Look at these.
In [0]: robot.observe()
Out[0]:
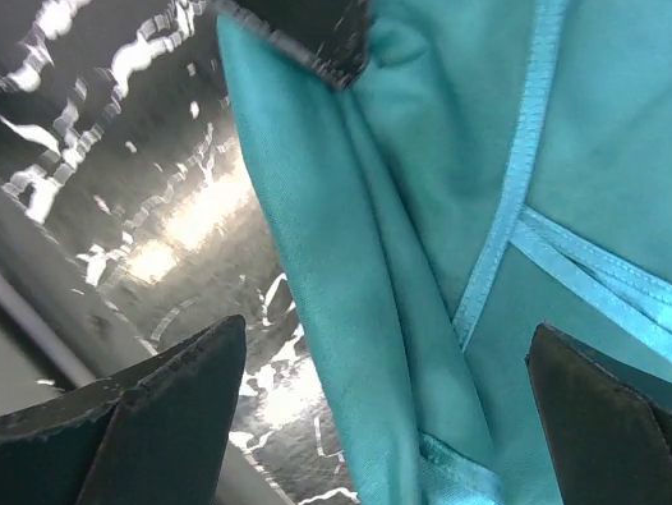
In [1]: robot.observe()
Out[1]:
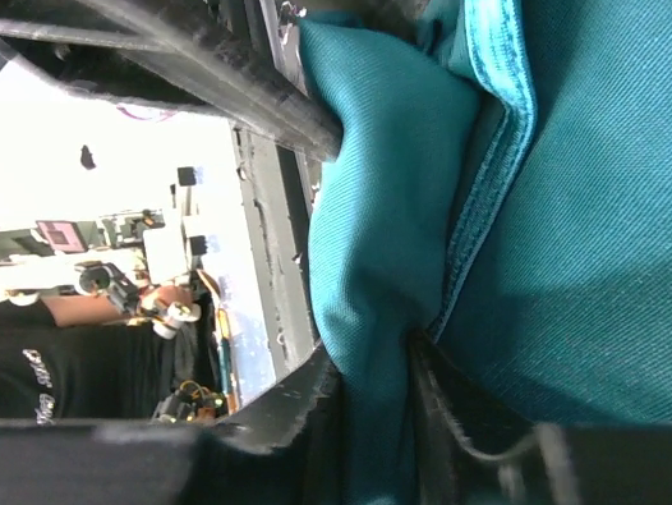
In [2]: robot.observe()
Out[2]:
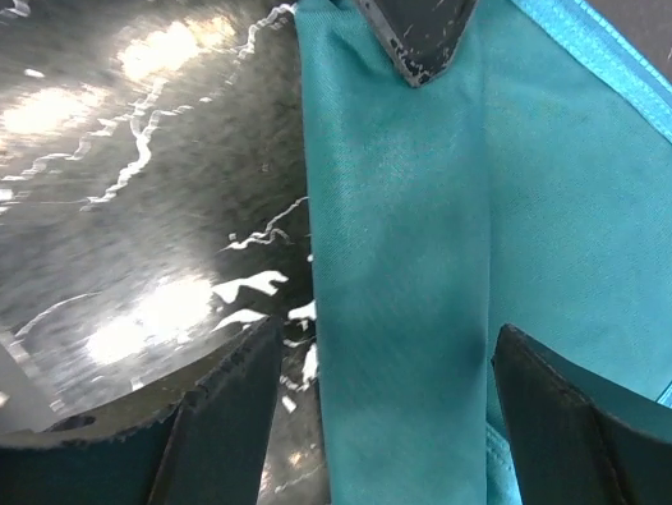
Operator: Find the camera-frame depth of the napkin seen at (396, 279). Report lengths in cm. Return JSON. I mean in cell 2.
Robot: {"value_cm": 15.1}
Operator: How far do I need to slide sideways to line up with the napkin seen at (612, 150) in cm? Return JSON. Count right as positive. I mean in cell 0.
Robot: {"right_cm": 8.7}
